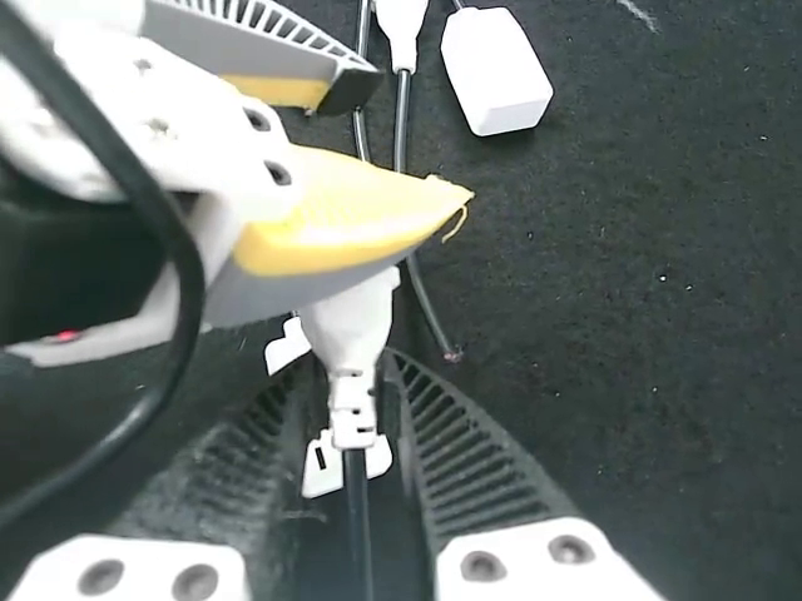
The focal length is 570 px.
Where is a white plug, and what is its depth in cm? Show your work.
Location: (503, 87)
Edges: (452, 87), (534, 52)
Size in pixels = √((534 − 452)² + (87 − 52)²) = 89 px
Real size ≈ 3.4 cm
Depth = focal length × real size ÷ size in pixels = 570 × 3.4 ÷ 89 = 21.8 cm
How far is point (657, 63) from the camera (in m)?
0.256
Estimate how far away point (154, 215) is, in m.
0.068
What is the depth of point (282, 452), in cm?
9.7
